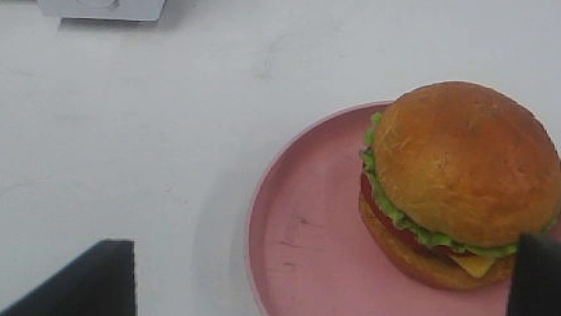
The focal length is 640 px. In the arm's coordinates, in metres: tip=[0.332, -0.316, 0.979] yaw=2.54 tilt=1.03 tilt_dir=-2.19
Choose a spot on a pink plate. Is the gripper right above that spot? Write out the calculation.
Pink plate: pixel (324, 285)
Where the gripper would land: below the picture
Offset right in the picture ≈ 0.014 m
Offset up in the picture ≈ 0.105 m
Picture right, in the arm's axes = (cos(yaw), sin(yaw)) = (cos(2.54), sin(2.54)) = (-0.824, 0.566)
Picture up, in the arm's axes = (-sin(yaw), cos(yaw)) = (-0.566, -0.824)
Move = offset right × picture right + offset up × picture up = 0.014 × (-0.824, 0.566) + 0.105 × (-0.566, -0.824) = (-0.071, -0.079) m
New position = tip + move = (0.332, -0.316) + (-0.071, -0.079) = (0.261, -0.395) m
Distance to move = √((-0.071)² + (-0.079)²) = 0.106 m
Lined up (within 0.02 m)? 0.106 ≥ 0.02, so no
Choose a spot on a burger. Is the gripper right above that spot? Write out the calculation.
Burger: pixel (462, 179)
Where the gripper would land: below the picture
Offset right in the picture ≈ 0.077 m
Offset up in the picture ≈ 0.122 m
Picture right, in the arm's axes = (cos(yaw), sin(yaw)) = (cos(2.54), sin(2.54)) = (-0.824, 0.566)
Picture up, in the arm's axes = (-sin(yaw), cos(yaw)) = (-0.566, -0.824)
Move = offset right × picture right + offset up × picture up = 0.077 × (-0.824, 0.566) + 0.122 × (-0.566, -0.824) = (-0.132, -0.057) m
New position = tip + move = (0.332, -0.316) + (-0.132, -0.057) = (0.200, -0.373) m
Distance to move = √((-0.132)² + (-0.057)²) = 0.144 m
Lined up (within 0.02 m)? 0.144 ≥ 0.02, so no
